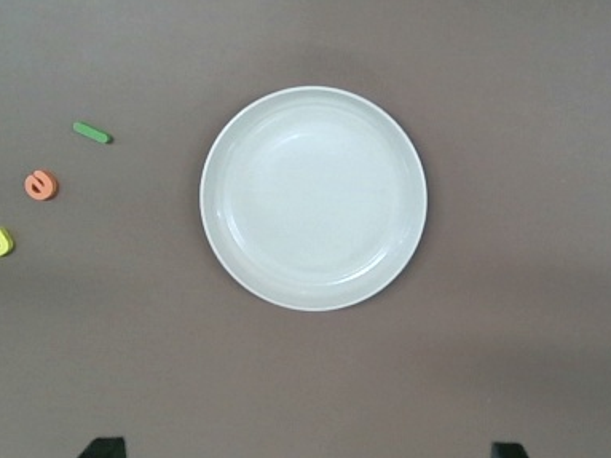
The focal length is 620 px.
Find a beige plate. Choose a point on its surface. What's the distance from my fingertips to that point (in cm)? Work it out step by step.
Where the fingertips would meet: at (314, 455), depth ≈ 16.4 cm
Beige plate: at (315, 198), depth ≈ 56.0 cm
Forward = object depth − fingertip depth = 56.0 − 16.4 = 39.6 cm
Right of the fingertips ≈ -2.5 cm
Down from the fingertips ≈ -8.9 cm
Total distance = √(forward² + right² + down²) = √(39.6² + (-2.5)² + (-8.9)²) = 40.7 cm
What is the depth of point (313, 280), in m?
0.57
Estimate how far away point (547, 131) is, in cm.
55.0
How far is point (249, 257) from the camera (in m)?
0.57
